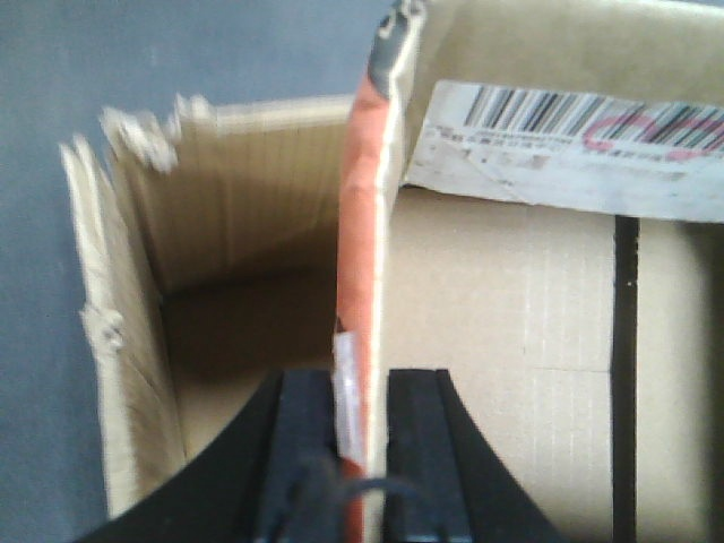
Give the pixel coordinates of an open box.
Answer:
(250, 191)

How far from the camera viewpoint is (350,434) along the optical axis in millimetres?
84

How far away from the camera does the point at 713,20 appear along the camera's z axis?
0.384ft

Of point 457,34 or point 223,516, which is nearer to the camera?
point 223,516

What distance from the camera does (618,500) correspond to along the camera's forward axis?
0.24m

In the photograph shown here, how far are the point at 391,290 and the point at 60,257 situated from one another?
1.014 ft

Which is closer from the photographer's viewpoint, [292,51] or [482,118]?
[482,118]

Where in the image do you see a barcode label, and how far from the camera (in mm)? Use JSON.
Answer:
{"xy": [567, 137], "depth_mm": 152}

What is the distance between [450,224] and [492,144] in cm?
5.6

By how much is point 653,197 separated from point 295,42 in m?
0.44

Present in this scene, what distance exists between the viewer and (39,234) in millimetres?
427

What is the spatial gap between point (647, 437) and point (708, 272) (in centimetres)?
7.5

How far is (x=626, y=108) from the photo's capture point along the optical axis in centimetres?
13.9

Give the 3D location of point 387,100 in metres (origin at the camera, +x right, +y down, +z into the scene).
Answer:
(0.007, -0.027, 0.101)

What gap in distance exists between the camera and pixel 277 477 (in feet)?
0.25

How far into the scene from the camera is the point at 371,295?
9.5cm

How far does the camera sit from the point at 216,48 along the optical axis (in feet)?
1.76

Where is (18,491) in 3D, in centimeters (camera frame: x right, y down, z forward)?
(-21.1, 15.7, 35.9)

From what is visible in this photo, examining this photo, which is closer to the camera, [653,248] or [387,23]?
[387,23]
